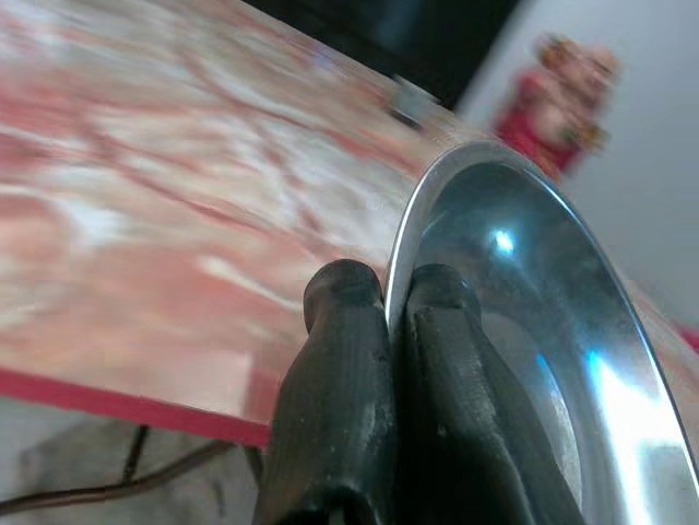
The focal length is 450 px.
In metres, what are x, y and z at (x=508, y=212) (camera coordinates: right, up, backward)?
(0.062, 0.021, -0.177)

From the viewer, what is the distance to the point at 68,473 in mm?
793

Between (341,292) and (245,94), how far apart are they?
0.419 metres

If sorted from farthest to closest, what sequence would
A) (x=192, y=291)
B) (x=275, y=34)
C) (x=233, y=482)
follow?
(x=233, y=482) → (x=275, y=34) → (x=192, y=291)

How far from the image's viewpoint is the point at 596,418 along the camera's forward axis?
191mm

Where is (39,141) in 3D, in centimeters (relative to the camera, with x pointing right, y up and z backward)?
(-17.5, 6.9, -24.5)

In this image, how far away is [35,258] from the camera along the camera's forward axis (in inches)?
7.37

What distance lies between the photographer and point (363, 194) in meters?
0.395

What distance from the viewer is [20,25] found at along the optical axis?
0.336 meters

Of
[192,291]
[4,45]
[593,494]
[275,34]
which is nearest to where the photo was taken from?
[593,494]

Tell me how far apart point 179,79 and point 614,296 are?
386mm

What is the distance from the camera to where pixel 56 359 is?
0.159 meters

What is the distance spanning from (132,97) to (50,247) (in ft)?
0.602

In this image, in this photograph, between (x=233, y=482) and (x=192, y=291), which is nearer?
(x=192, y=291)

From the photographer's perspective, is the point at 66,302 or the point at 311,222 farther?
the point at 311,222

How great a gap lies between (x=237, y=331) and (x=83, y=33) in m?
0.340

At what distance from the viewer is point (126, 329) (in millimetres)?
182

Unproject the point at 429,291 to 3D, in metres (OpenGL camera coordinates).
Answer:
(0.016, -0.006, -0.092)

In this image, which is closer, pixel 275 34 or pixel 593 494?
pixel 593 494

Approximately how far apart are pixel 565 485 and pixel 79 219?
231 mm

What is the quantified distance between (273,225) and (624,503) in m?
0.231

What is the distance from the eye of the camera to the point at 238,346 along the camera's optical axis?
204 millimetres

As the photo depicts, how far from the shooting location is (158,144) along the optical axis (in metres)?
0.300
